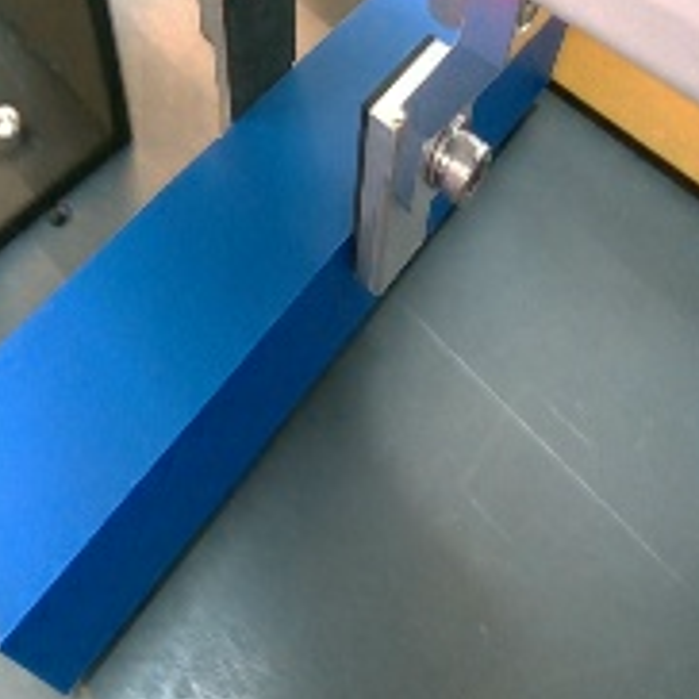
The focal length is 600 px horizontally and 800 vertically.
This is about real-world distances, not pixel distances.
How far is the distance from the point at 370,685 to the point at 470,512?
1.59 inches

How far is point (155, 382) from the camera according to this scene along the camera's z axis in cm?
10.9

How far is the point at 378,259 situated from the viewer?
12.6 centimetres

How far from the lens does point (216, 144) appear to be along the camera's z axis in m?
0.134

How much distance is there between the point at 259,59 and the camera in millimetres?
140

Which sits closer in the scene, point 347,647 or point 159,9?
point 347,647

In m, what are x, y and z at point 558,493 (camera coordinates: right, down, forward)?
(0.052, 0.027, 0.159)

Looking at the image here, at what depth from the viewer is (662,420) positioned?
0.171 m

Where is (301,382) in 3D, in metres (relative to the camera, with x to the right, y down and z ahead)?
(-0.012, 0.006, 0.143)

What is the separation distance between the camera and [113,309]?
0.115 meters

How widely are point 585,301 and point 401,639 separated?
0.094m

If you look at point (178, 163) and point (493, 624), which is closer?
point (493, 624)

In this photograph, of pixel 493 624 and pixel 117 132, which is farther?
pixel 117 132

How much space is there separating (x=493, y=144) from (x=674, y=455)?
3.25 inches

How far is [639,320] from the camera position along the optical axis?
0.602ft

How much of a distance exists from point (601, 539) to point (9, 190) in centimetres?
17.9

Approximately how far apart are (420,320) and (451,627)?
0.208ft

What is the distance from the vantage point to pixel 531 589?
0.148 meters

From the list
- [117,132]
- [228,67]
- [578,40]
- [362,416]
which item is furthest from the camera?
[578,40]

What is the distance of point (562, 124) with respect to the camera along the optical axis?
21.4cm

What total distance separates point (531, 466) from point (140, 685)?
10.3 cm

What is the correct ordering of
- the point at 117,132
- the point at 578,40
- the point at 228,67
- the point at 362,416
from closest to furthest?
the point at 228,67 < the point at 362,416 < the point at 117,132 < the point at 578,40

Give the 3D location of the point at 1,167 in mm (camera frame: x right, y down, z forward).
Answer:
(-107, -42, 172)
